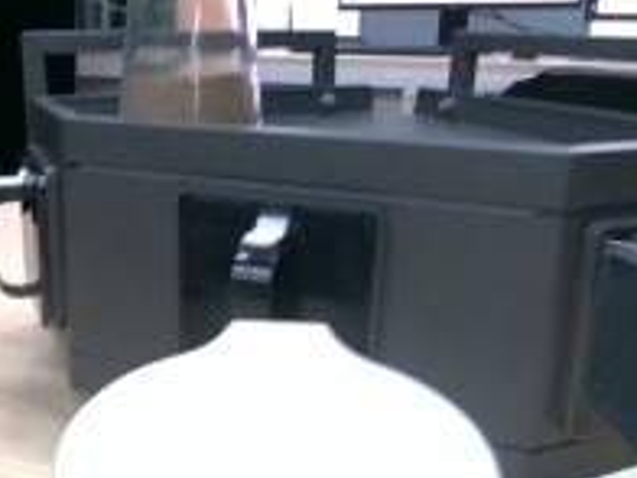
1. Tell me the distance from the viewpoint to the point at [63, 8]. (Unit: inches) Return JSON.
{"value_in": 58.9}
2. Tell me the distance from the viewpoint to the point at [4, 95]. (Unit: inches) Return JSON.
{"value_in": 60.5}
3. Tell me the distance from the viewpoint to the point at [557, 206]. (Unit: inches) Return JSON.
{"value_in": 8.4}
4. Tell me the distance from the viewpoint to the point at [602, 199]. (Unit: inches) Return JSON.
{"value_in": 8.7}
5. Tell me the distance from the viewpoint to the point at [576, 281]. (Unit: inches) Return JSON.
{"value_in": 8.8}
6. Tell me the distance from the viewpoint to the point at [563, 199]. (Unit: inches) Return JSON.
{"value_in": 8.4}
